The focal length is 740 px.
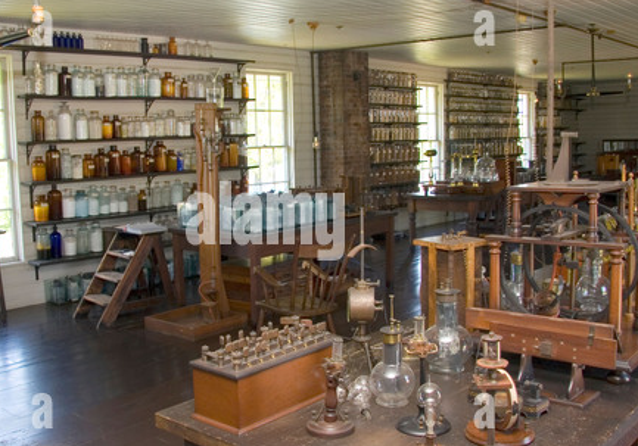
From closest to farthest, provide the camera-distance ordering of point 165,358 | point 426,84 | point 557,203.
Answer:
point 557,203 → point 165,358 → point 426,84

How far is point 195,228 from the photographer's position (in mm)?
6772

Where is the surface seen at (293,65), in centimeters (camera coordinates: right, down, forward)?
(-37, -227, 1076)

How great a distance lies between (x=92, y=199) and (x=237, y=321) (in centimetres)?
249

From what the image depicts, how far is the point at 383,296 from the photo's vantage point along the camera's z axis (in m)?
7.54

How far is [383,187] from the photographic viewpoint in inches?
485

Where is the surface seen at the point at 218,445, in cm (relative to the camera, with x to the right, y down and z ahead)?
(-28, 63, 207)

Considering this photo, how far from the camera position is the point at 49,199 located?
295 inches

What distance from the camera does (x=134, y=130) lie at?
8.23m

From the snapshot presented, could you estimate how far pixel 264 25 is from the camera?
27.1 ft

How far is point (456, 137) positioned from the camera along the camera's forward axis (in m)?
14.5

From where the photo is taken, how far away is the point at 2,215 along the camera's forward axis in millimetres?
7504

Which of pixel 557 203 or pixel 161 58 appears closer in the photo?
pixel 557 203

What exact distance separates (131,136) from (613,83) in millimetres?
14264

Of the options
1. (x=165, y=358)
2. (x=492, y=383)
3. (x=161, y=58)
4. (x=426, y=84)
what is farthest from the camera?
(x=426, y=84)

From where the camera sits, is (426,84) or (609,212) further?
(426,84)

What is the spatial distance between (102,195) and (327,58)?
4.47 m

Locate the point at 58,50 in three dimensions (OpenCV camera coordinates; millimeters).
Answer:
(-2668, -1766, 7480)

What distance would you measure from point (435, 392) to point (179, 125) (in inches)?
279

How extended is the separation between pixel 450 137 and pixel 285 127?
4.60 m

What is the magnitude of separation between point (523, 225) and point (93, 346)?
422 centimetres

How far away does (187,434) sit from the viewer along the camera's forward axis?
2175 mm

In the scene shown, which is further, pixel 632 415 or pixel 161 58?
pixel 161 58
